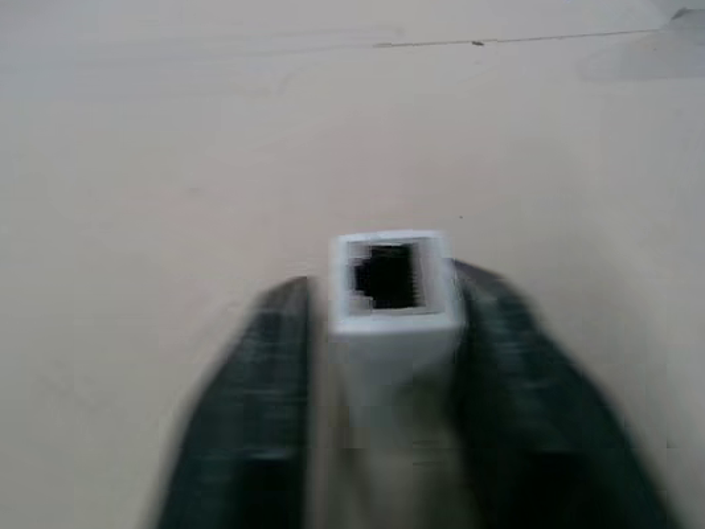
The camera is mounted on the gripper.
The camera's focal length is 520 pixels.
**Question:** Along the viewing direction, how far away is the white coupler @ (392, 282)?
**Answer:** 3.5 inches

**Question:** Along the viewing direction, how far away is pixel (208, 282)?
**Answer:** 4.9 inches

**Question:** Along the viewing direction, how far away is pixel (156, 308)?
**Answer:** 4.7 inches

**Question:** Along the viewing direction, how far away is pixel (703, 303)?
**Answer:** 4.2 inches

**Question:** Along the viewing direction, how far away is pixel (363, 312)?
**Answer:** 3.0 inches

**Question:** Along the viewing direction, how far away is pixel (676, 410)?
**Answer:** 3.5 inches

